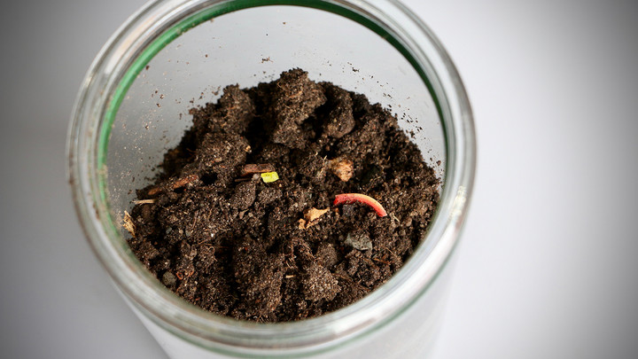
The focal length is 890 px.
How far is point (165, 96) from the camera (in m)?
0.281
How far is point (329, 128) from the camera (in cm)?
27.0
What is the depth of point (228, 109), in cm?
27.9
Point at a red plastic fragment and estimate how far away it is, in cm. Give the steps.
Position in the image: (360, 199)
Endpoints: (335, 196), (386, 212)
Size in pixels = √((386 - 335)² + (212 - 196)²) = 53 px
Actual size ≈ 1.6 cm
Depth = focal length × actual size / size in pixels = 890 × 1.6 / 53 = 26.9 cm
